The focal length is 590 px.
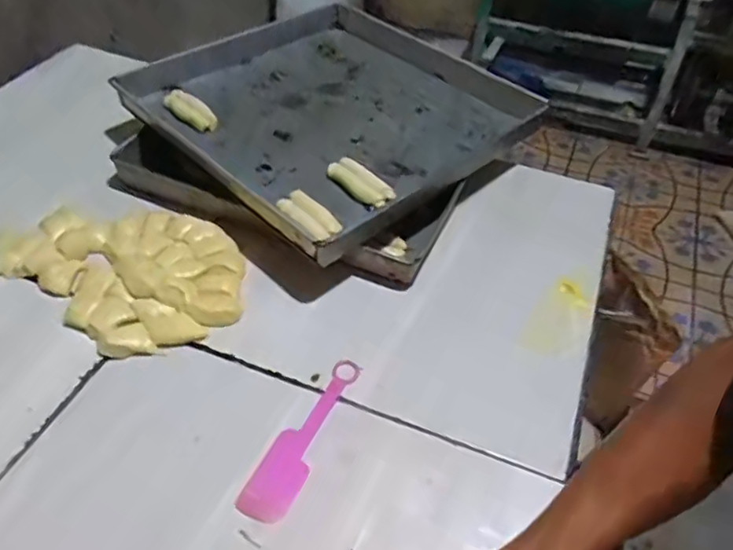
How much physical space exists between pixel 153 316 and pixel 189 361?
0.239 ft

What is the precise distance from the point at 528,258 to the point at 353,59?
0.47m

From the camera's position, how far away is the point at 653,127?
2.62m

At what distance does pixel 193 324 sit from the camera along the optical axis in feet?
2.19

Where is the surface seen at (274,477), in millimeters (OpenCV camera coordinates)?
(-87, 191, 557)

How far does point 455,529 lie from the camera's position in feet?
1.76

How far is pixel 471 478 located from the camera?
1.845 feet

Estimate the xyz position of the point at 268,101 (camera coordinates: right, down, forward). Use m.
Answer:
(-0.155, -0.274, 0.934)

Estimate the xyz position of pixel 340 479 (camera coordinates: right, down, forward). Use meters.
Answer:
(-0.025, 0.192, 0.554)

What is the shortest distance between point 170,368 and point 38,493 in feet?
0.54

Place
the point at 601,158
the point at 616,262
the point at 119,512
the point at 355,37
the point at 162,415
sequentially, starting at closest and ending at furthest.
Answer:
the point at 119,512, the point at 162,415, the point at 355,37, the point at 616,262, the point at 601,158

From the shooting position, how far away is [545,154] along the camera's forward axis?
264.6 centimetres

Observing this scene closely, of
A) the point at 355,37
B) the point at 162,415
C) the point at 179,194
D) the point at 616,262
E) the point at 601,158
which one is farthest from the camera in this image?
the point at 601,158

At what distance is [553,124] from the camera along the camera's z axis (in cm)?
264.4

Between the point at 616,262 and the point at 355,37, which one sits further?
the point at 616,262

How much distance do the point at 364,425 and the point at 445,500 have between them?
10.5 centimetres

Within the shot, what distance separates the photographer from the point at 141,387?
1.993 ft

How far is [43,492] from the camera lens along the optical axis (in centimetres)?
52.2

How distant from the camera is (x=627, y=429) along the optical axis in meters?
0.42

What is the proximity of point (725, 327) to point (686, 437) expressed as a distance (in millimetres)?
1798

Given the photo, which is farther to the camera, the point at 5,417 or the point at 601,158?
the point at 601,158

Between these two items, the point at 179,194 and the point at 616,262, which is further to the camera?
the point at 616,262

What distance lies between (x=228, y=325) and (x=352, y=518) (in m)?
0.26
